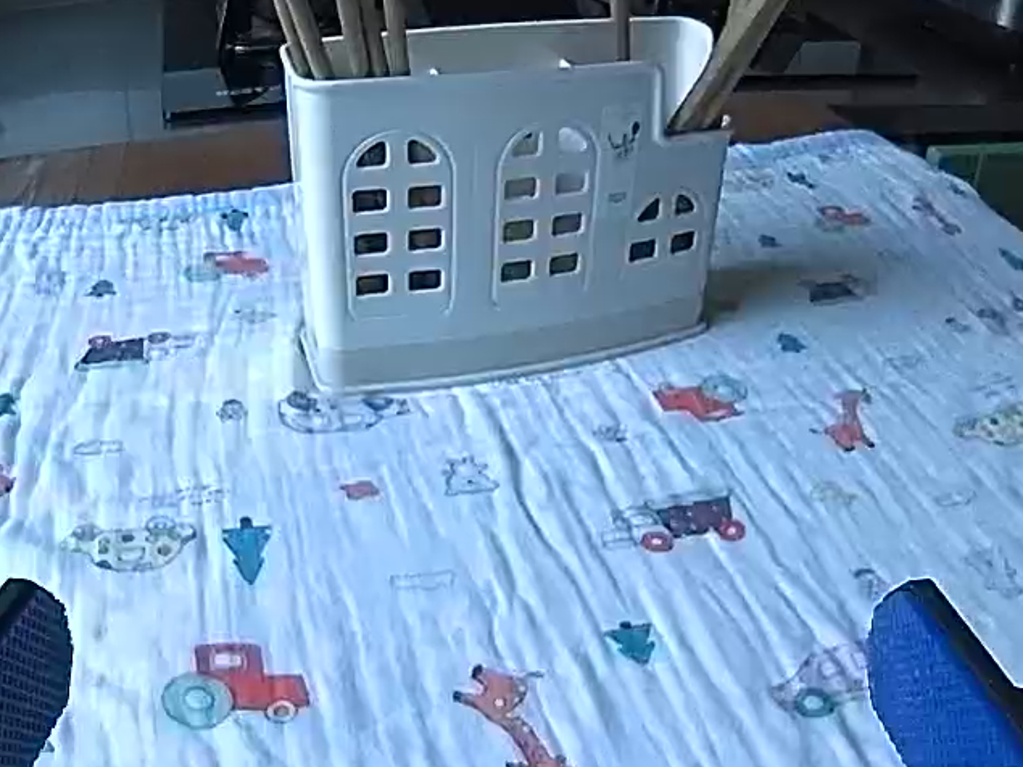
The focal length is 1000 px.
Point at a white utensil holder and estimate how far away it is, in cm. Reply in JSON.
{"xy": [500, 210], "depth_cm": 40.3}
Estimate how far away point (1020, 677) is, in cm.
28.9
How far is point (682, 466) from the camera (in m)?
0.388
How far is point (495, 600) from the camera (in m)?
0.328
